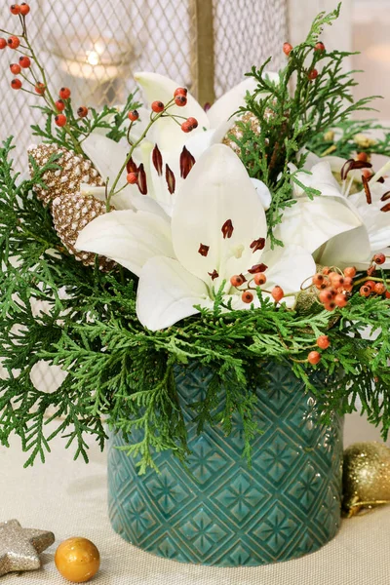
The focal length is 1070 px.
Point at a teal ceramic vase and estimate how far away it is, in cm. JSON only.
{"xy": [235, 489], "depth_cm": 68.7}
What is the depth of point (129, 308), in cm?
66.1
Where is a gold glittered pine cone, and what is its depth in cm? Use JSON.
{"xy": [75, 222], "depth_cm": 66.9}
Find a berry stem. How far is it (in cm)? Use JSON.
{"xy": [132, 152], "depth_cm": 67.7}
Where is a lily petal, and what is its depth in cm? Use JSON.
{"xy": [218, 217], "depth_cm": 66.8}
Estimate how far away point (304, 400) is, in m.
0.69
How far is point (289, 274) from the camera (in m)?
0.66
